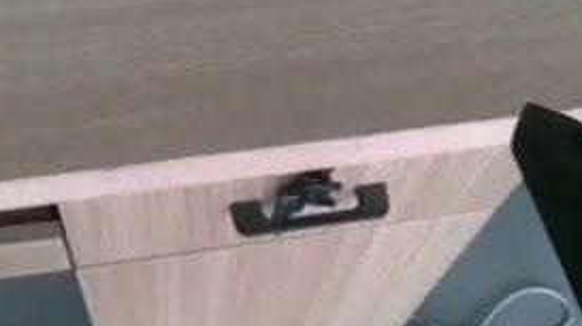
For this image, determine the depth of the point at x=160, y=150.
38.4 centimeters

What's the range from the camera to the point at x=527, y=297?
123.4 centimeters

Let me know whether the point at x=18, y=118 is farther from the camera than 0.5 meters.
No

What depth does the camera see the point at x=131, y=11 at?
43.2 centimeters

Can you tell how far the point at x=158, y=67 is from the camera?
41.4 centimeters

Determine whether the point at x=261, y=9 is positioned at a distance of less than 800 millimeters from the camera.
Yes

